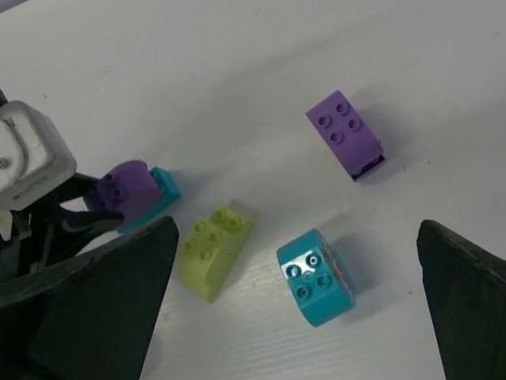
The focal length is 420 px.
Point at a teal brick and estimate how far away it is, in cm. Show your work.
Position in the image: (317, 277)
Edge pixels: (295, 239), (336, 317)
Size in the image = √((336 - 295)² + (317 - 239)²) = 88 px
True size ≈ 6.1 cm
Depth = focal length × true size / size in the image = 420 × 6.1 / 88 = 29.1 cm
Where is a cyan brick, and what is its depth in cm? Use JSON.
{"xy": [162, 185], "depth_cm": 38.0}
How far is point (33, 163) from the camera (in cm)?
20.3
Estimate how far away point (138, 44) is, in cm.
45.3
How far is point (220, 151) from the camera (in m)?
0.397
